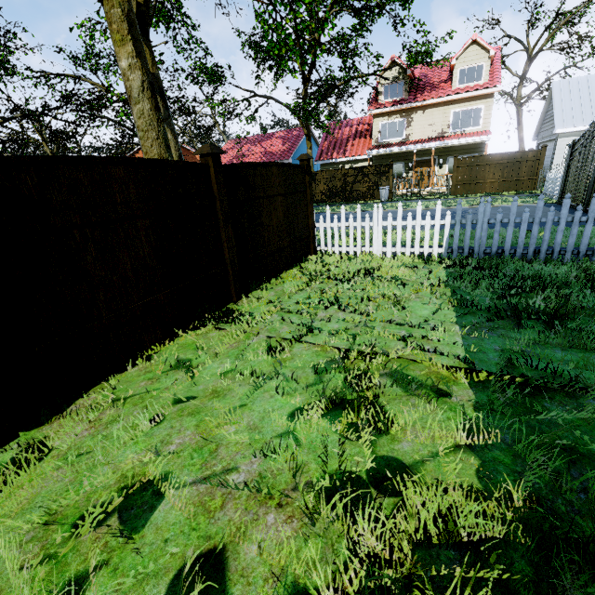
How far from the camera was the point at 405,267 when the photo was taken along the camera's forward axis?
5965 millimetres

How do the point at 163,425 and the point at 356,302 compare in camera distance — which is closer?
the point at 163,425

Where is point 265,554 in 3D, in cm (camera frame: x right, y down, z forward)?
(-16, 125, 145)

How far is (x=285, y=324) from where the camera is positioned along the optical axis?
12.5 feet

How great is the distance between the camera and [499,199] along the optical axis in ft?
52.3

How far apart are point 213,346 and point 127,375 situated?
89cm

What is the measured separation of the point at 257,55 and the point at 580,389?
26.9 meters

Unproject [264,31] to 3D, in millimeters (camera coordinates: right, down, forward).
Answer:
(-1492, -12038, 13445)

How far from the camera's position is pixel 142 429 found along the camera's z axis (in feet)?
7.49

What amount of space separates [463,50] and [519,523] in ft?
88.4

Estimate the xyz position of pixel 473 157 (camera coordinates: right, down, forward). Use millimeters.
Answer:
(10817, -8591, 18266)

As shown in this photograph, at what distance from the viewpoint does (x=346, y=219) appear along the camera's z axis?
14.6 m

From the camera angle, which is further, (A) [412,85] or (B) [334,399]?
(A) [412,85]

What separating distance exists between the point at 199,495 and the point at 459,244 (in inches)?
306

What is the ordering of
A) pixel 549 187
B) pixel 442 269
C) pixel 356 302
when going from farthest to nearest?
pixel 549 187
pixel 442 269
pixel 356 302

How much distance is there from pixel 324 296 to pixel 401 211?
304 cm

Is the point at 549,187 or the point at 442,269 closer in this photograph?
the point at 442,269

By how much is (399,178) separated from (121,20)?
21047mm

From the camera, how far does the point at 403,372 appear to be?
272cm

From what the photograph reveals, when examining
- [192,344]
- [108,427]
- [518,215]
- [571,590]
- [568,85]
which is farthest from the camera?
[568,85]

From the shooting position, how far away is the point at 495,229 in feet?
18.7

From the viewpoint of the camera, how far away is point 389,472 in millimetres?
1808

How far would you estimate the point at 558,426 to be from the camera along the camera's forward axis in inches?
79.7
